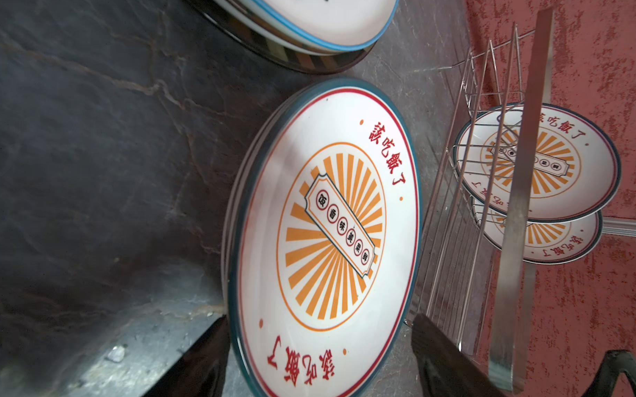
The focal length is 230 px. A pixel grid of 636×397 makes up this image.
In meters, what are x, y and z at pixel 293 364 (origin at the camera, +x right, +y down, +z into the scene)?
(-0.014, 0.086, 0.131)

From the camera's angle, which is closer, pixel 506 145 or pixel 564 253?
pixel 506 145

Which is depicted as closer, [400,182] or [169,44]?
[169,44]

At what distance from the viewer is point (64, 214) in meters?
0.088

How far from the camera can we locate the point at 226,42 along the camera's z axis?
123mm

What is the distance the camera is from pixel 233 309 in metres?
0.100

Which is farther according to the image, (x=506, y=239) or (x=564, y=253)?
(x=564, y=253)

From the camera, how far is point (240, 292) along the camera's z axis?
0.103m

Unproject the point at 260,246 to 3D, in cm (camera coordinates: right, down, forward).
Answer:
(-2.8, 2.2, 11.7)

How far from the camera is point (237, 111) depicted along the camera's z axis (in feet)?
0.428

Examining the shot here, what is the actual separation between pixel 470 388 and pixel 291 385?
0.318ft

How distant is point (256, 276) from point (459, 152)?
1.146 feet

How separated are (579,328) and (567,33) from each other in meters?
0.645

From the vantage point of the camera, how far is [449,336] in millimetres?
453

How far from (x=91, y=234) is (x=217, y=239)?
5.0 centimetres

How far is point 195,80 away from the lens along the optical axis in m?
0.115

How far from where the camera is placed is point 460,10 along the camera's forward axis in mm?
379

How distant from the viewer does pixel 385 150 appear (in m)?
0.197

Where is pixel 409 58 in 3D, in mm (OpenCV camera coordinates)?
(106, -152, 266)

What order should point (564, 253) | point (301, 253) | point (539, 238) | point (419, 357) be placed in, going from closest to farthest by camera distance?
point (419, 357), point (301, 253), point (564, 253), point (539, 238)

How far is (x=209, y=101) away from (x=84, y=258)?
82 mm

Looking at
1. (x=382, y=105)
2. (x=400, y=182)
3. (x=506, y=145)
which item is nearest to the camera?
(x=382, y=105)

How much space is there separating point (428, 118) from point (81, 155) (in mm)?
343
